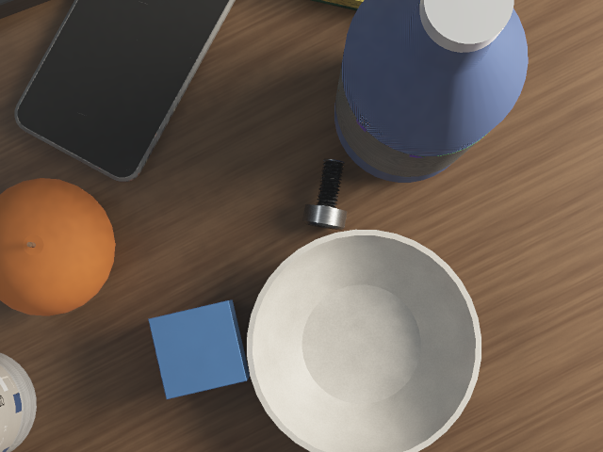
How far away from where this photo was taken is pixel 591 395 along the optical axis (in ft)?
2.496

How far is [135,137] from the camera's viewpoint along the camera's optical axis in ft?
2.491

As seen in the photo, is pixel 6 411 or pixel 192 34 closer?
pixel 6 411

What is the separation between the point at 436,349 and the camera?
0.752 metres

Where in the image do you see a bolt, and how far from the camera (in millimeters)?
(327, 199), 750 millimeters

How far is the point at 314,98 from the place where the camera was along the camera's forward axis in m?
0.768

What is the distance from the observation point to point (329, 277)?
0.754m

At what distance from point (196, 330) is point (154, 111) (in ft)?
0.407

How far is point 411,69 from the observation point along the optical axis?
53.7 centimetres

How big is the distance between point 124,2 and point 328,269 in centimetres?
18.2

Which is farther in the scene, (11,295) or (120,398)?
(120,398)

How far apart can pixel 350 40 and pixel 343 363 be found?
234 millimetres

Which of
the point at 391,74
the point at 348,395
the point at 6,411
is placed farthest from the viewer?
the point at 348,395

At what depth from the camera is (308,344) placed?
29.85 inches

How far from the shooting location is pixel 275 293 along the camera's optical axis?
0.736 metres

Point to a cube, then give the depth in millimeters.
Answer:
(199, 349), 720 millimeters

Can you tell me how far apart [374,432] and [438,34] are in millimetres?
324

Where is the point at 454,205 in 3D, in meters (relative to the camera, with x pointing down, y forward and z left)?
(-0.011, 0.766, -0.083)

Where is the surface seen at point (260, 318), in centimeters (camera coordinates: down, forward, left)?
(4.8, 73.1, 2.1)
